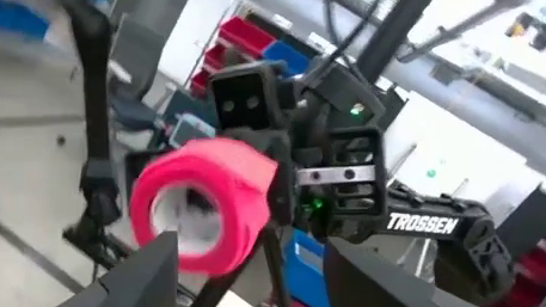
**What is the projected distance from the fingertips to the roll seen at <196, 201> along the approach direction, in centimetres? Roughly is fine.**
~5 cm

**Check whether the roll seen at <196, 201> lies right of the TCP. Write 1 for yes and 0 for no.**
0

